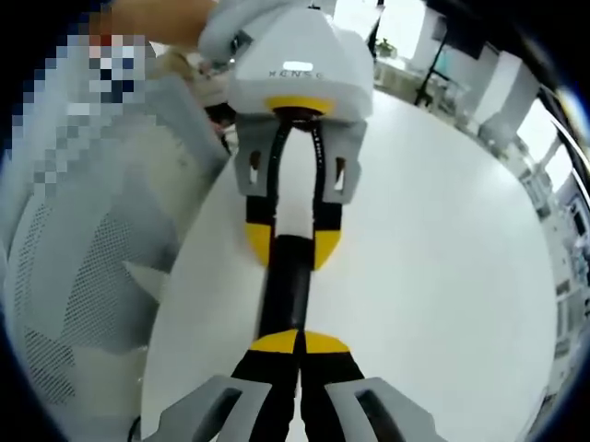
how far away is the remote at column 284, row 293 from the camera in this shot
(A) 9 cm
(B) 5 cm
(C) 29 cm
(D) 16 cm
(D)
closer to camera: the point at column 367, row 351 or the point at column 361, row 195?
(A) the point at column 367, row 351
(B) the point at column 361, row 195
(A)
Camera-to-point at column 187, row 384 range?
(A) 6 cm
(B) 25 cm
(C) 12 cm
(C)
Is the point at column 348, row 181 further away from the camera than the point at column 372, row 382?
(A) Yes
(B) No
(A)
